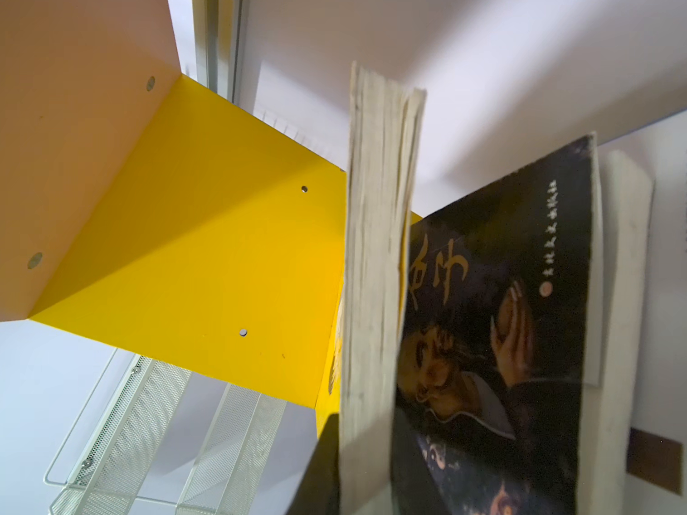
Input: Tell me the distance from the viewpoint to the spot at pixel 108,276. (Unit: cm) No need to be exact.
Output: 23 cm
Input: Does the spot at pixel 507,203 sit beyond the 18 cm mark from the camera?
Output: no
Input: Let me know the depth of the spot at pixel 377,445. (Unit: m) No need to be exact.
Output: 0.08 m
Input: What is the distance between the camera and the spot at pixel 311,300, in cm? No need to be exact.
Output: 27 cm
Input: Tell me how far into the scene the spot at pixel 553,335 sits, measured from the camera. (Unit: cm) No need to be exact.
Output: 10 cm
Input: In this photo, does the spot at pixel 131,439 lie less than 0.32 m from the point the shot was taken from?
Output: no
